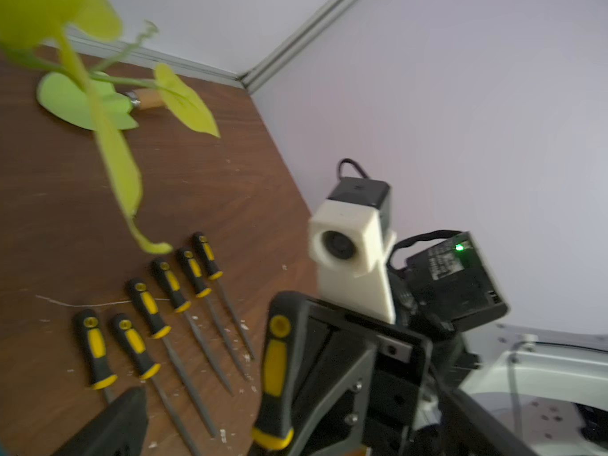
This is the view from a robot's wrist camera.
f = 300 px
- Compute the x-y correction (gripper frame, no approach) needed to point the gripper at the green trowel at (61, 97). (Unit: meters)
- left: 0.244 m, up: 0.056 m
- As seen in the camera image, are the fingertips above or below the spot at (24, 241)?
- below
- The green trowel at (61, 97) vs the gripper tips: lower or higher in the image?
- higher
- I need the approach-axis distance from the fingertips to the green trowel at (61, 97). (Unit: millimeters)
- 282 mm
